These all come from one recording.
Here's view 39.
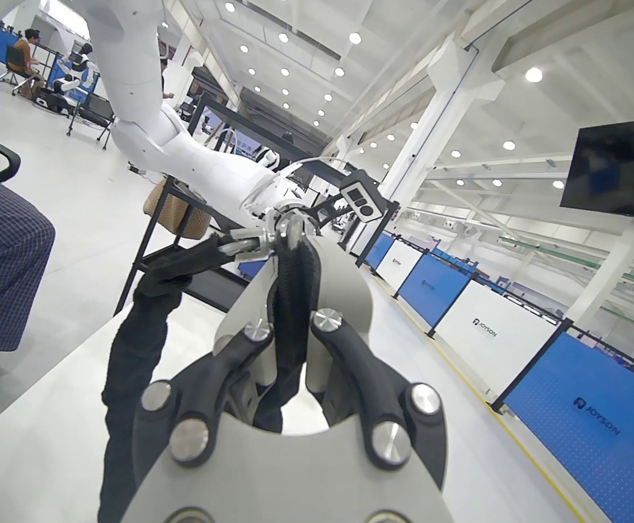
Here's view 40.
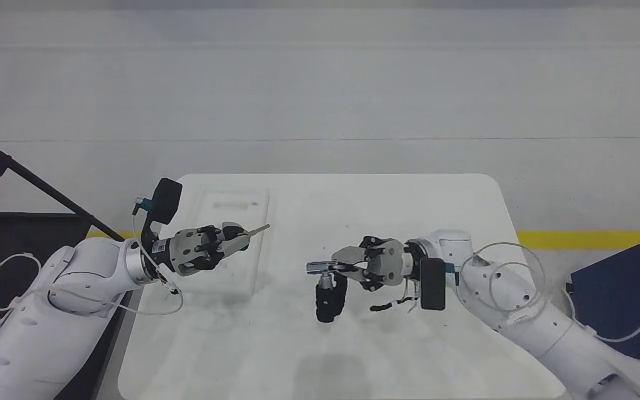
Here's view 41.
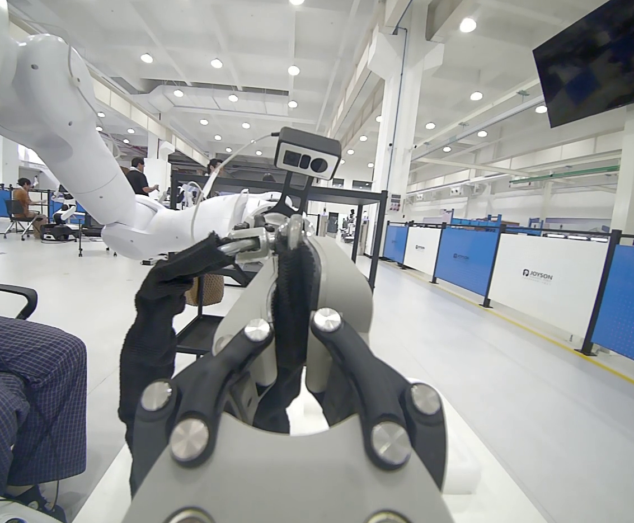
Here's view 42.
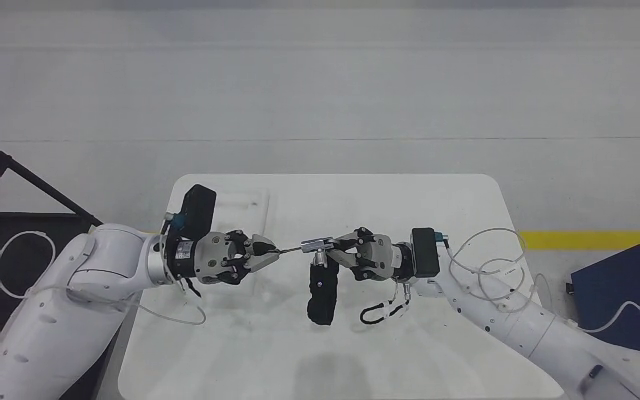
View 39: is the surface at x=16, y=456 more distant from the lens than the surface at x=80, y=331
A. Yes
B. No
B
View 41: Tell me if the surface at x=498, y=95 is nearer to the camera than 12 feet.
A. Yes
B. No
B
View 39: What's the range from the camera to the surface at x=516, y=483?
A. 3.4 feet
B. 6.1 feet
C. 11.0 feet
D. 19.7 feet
B
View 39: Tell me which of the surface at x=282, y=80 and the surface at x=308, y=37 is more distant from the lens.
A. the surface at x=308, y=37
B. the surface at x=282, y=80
B
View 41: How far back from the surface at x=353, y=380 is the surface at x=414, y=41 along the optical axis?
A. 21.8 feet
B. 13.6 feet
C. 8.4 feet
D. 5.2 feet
B
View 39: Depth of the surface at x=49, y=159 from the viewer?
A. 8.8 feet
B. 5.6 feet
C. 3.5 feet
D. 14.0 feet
B
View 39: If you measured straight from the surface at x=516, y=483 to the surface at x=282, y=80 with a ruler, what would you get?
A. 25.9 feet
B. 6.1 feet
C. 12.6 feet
A
